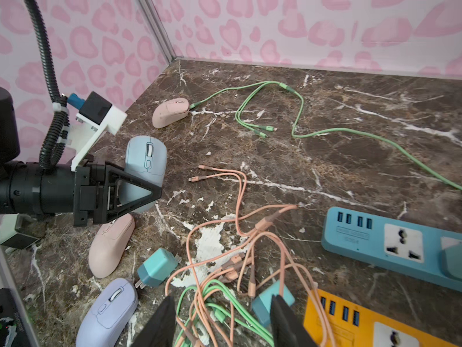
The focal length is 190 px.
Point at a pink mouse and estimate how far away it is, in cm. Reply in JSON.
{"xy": [112, 246], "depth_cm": 33.7}
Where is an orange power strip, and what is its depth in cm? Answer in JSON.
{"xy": [350, 327], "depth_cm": 19.9}
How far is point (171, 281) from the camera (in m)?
0.306
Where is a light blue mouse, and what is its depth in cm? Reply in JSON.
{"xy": [145, 156], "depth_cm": 25.8}
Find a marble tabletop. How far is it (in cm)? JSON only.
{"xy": [336, 143], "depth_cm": 34.1}
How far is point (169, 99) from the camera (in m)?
0.576
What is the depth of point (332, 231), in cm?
24.8
